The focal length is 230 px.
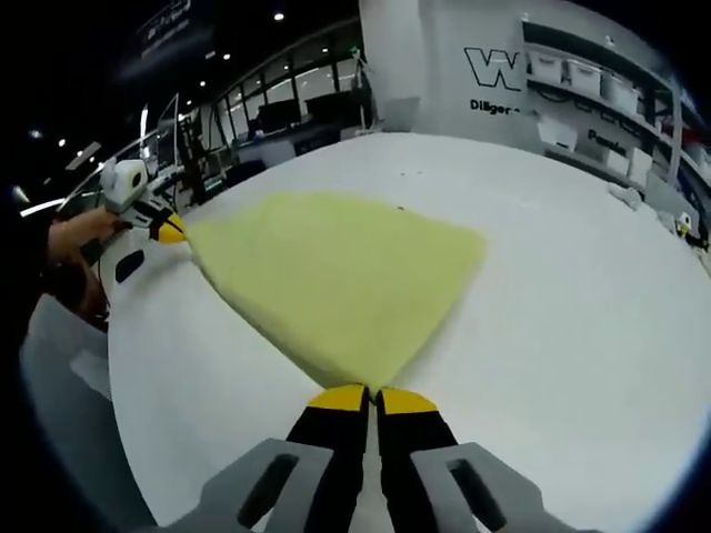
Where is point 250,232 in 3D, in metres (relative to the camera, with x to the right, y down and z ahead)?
(-0.166, -0.063, 0.295)

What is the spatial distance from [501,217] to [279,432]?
338 mm

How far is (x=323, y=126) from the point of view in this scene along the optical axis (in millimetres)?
2012

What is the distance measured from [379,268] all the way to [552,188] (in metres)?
0.46

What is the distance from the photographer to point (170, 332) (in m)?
0.18

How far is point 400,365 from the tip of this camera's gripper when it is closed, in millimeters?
13

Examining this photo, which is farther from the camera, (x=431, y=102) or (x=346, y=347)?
(x=431, y=102)

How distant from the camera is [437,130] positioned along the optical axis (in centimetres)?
215.5

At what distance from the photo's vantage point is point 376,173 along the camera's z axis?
1.456 ft

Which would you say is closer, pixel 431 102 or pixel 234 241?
pixel 234 241

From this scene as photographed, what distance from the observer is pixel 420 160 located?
50.8cm

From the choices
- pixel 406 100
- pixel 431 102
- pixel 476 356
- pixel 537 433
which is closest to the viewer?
pixel 537 433

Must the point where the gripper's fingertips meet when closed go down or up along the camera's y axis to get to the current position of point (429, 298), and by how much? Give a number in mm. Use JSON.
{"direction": "up", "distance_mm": 40}

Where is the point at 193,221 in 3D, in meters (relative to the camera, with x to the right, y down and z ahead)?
(-0.409, -0.132, 0.424)

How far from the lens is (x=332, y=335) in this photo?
0.16 m

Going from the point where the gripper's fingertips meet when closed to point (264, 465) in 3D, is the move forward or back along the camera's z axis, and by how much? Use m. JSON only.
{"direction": "back", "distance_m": 0.081}

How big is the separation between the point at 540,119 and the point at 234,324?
232.6 centimetres

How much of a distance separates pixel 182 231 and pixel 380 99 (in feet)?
7.99

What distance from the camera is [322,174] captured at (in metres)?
0.49

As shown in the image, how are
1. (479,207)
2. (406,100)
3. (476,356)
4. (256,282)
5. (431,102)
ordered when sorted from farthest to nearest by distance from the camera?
(431,102) → (406,100) → (479,207) → (256,282) → (476,356)

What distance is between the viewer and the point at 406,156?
55.2cm

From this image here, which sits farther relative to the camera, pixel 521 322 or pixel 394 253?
pixel 394 253

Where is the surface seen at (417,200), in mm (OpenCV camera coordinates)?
(71, -114, 328)

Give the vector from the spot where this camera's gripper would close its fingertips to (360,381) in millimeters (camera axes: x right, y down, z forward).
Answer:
(-16, 6, 2)

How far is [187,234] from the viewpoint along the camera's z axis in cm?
28.3

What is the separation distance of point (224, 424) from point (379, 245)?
0.694 ft

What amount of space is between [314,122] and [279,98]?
6.487 feet
